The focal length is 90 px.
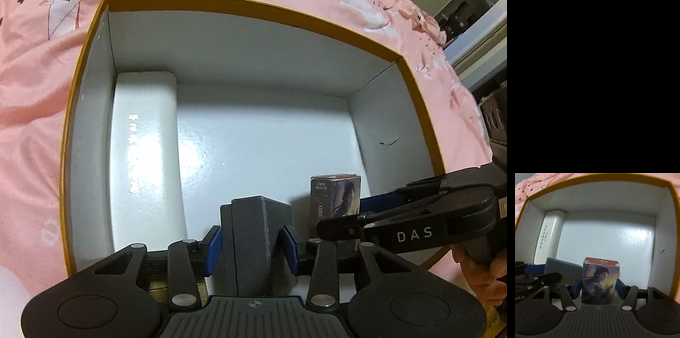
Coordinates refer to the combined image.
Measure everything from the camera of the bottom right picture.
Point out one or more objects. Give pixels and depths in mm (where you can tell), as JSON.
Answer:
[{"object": "white glasses case", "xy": [549, 236]}, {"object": "picture card box", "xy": [600, 278], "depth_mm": 126}, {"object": "dark grey box", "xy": [562, 270], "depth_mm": 171}]

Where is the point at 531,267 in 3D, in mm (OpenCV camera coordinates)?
(-126, 22, 150)

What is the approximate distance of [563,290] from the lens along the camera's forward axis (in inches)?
3.30

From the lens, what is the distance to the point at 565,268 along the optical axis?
173 mm

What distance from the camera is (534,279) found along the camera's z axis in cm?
11.3

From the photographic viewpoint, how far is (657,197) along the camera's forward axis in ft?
0.340

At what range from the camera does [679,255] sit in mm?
77

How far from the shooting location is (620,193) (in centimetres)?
12.6

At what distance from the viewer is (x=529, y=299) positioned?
54 mm

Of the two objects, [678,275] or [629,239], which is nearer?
[678,275]

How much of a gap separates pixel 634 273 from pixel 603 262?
0.083 meters

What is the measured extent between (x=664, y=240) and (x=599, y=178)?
0.136 meters

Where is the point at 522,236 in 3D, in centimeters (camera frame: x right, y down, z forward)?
(-17.5, -4.7, 16.9)

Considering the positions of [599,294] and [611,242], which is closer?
[599,294]

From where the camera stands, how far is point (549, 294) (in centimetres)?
7.2

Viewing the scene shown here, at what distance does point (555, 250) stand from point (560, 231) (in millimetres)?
53

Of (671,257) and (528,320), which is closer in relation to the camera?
(528,320)

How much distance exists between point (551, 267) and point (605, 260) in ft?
0.345
